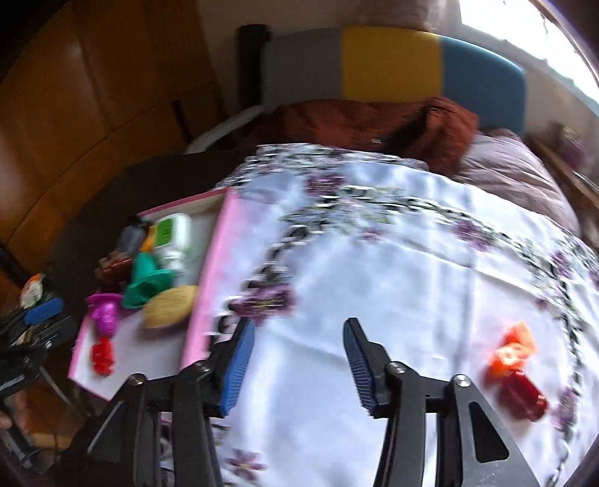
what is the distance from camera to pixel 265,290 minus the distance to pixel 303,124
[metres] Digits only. -0.375
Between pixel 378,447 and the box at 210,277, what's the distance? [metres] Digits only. 0.215
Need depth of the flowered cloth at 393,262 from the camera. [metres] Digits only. 0.232
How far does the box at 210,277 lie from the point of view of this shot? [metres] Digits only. 0.217
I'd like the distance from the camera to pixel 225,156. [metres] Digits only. 0.470
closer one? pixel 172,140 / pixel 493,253 pixel 493,253
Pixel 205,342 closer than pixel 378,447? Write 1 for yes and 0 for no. 0
